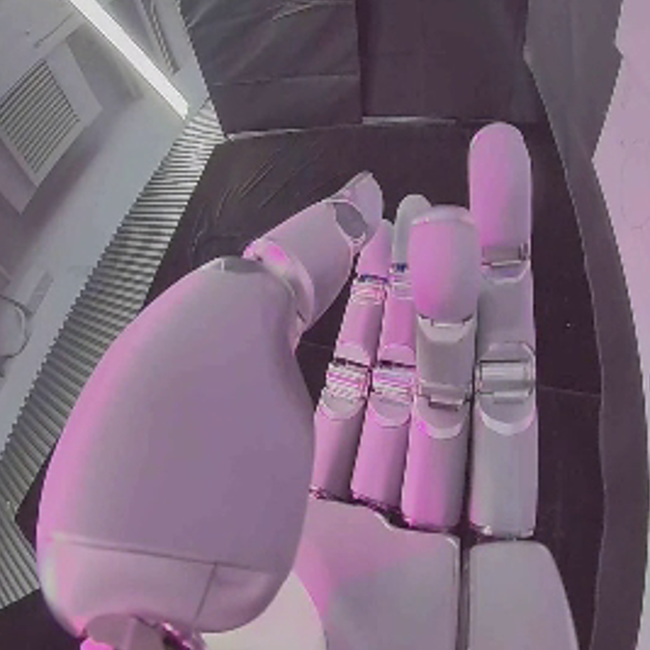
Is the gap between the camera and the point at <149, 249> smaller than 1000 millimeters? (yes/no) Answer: no
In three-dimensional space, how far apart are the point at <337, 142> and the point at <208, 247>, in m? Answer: Estimated: 0.561 meters.
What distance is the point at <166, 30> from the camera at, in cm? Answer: I'd estimate 177.2 centimeters.
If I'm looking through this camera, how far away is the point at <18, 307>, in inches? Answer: Looks like 44.3 inches.
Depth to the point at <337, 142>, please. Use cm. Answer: About 114.9 centimeters from the camera.
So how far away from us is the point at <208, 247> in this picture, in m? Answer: It's roughly 1.060 meters from the lens.
